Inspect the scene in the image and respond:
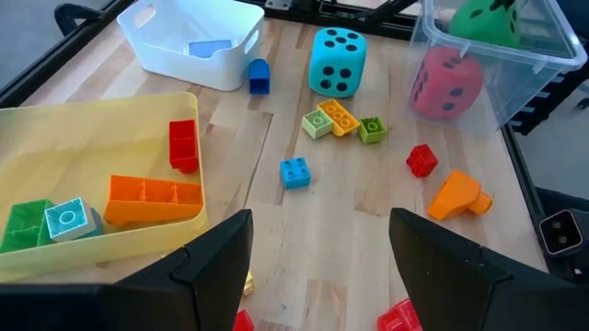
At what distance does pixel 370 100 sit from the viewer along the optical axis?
497mm

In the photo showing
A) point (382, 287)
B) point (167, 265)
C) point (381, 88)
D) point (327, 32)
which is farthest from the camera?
point (381, 88)

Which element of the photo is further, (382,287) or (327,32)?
(327,32)

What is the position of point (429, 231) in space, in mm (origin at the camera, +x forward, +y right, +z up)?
(84, 38, -18)

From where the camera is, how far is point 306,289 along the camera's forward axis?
311 millimetres

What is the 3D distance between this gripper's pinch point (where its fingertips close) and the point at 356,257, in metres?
0.246

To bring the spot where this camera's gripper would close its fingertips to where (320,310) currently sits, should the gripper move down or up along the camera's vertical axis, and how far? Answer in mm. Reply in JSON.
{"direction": "down", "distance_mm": 125}

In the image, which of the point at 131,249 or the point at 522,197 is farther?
the point at 522,197

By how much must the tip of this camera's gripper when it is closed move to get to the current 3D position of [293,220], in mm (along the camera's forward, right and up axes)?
(247, -15, -43)

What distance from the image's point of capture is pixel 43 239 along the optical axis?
278 mm

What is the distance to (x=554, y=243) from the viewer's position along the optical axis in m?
0.340

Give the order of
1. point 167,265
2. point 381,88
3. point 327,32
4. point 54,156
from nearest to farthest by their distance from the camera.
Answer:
point 167,265, point 54,156, point 327,32, point 381,88

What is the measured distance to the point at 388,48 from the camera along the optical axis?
1.958 ft

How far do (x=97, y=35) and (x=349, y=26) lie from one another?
492mm

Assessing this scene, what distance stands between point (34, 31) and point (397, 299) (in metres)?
2.867

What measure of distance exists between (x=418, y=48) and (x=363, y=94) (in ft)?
0.359

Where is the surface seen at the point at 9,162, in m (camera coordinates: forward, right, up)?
(0.372, -0.362, 0.007)

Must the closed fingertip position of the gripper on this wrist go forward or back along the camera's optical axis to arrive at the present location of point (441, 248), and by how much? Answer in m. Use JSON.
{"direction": "back", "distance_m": 0.034}

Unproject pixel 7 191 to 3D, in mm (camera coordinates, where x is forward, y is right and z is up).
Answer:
(348, -341, -28)

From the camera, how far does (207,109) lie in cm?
45.4

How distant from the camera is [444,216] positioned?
36.1 centimetres

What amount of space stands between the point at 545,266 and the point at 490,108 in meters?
0.216

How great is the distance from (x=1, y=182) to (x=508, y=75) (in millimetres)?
638

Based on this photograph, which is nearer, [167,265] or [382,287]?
[167,265]

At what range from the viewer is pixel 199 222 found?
28.9 centimetres

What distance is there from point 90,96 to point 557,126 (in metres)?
2.387

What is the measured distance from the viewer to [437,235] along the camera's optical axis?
0.267ft
